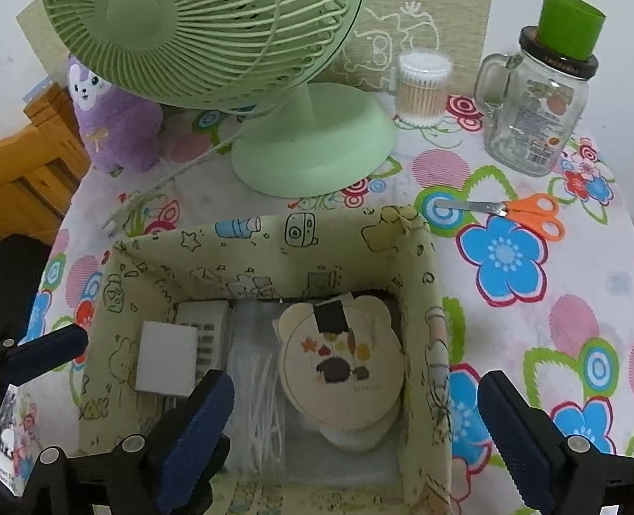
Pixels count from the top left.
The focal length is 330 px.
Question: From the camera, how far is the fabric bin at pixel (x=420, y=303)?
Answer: 150 mm

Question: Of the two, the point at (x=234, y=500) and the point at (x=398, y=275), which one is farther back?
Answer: The point at (x=398, y=275)

